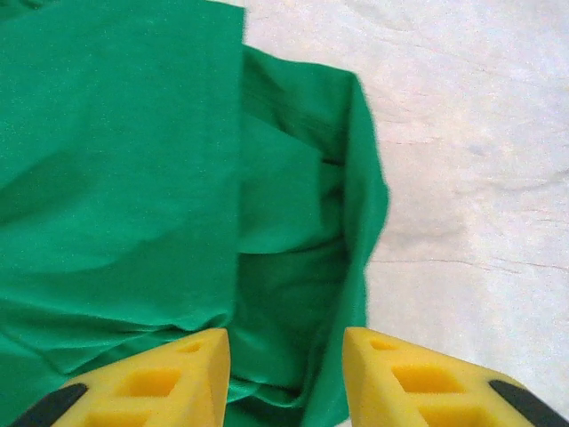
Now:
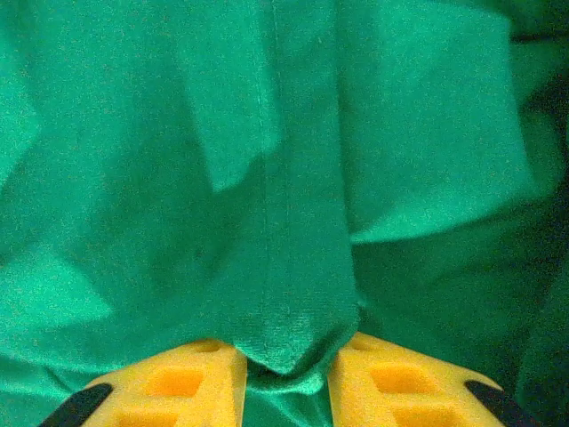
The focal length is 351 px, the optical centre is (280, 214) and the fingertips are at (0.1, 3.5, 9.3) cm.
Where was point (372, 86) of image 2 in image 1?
[253, 169]
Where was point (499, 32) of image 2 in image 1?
[315, 156]
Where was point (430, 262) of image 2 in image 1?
[273, 275]
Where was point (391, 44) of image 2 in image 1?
[264, 150]
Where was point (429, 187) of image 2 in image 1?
[275, 224]
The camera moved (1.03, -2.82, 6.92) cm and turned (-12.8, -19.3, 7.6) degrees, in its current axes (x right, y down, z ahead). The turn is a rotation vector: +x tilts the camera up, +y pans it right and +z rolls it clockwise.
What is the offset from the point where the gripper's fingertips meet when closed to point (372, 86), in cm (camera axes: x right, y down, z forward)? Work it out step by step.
Match in image 1: (253, 169)
Lens distortion: too large to triangulate
Depth ~ 9.3 cm
Right of the camera = (x - centre x) * depth / focal length = (372 - 280) * 9.3 / 351 = 2.4 cm
Down from the camera = (y - centre y) * depth / focal length = (86 - 214) * 9.3 / 351 = -3.4 cm
Offset = (right, down, depth) - fingertips = (2.4, -3.4, 9.3) - (0.1, 3.5, 9.3) = (2.3, -6.9, 0.0) cm
Between the fingers? no
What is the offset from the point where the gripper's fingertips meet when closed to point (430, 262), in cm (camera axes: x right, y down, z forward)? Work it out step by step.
Match in image 1: (273, 275)
Lens distortion: small
Without the rotation = (273, 275) rotated by (12.8, 19.3, -7.6) degrees = (398, 189)
Disparity in y = 189 - 262 = -73 px
Pixels from centre = 189 - 214 = -25 px
Depth = (focal length * move down - pixels from centre * move ahead) / disparity = (351 * (-2.82) - (-25) * 6.92) / (-73) = (-989.82 - (-173)) / (-73) = -816.82 / (-73) = 11.2 cm
Right of the camera = (x - centre x) * depth / focal length = (430 - 280) * 11.2 / 351 = 4.8 cm
Down from the camera = (y - centre y) * depth / focal length = (262 - 214) * 11.2 / 351 = 1.5 cm
Offset = (right, down, depth) - fingertips = (4.8, 1.5, 11.2) - (0.1, 3.5, 9.3) = (4.7, -2.0, 1.9) cm
Between the fingers? no
